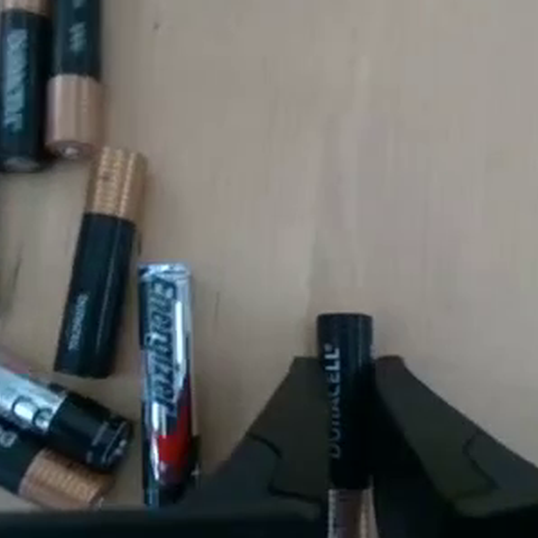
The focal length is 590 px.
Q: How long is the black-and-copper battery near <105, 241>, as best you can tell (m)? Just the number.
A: 0.038
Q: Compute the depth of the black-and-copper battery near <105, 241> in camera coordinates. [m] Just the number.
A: 0.097
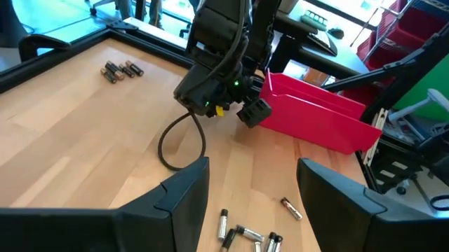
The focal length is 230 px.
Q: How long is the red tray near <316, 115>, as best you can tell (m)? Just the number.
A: 0.288
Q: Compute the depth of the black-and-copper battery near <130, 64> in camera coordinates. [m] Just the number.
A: 0.516
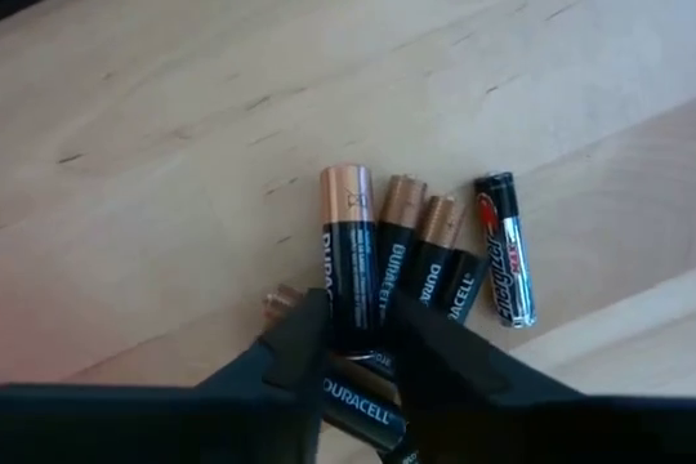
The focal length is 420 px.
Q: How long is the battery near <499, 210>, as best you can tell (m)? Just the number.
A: 0.042
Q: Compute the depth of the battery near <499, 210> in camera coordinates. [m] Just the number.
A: 0.110
